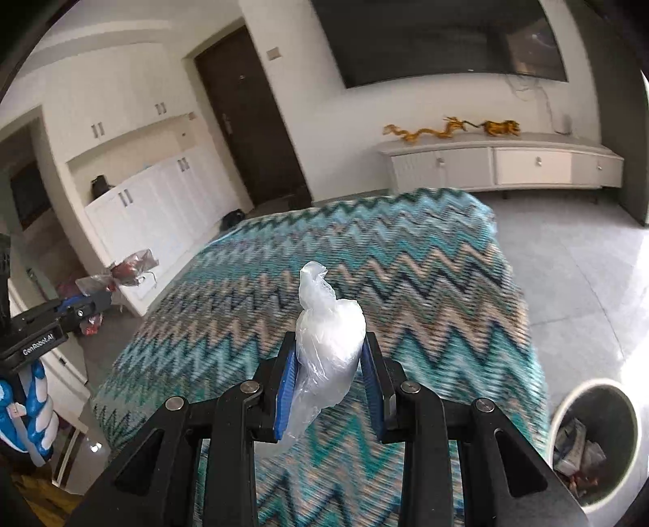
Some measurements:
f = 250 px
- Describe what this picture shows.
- A gripper holds a crumpled whitish plastic bag in front of a bed with a teal zigzag cover, in a room with white cabinets, a wall-mounted TV and an open bin, while another gripper at the left holds a clear and red wrapper.
- Find the depth of pixel column 311, row 294. Measure in inches.
- I'd say 4.9 inches.
- What's the depth to the spot at pixel column 365, row 264, in inches?
- The spot at pixel column 365, row 264 sits about 13.2 inches away.
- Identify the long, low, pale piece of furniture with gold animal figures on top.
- It is a low white cabinet with drawers, standing against the wall.
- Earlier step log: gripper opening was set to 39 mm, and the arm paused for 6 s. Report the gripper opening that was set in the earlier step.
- 39 mm
- depth from camera for the knotted whitish plastic bag at pixel column 329, row 328
Measure in inches.
- The knotted whitish plastic bag at pixel column 329, row 328 sits about 4.2 inches away.
- Between pixel column 390, row 460 and pixel column 377, row 278, what's closest to the camera?
- It's pixel column 390, row 460.
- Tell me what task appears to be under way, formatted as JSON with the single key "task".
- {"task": "picking up plastic bags, probably to put them in the bin"}
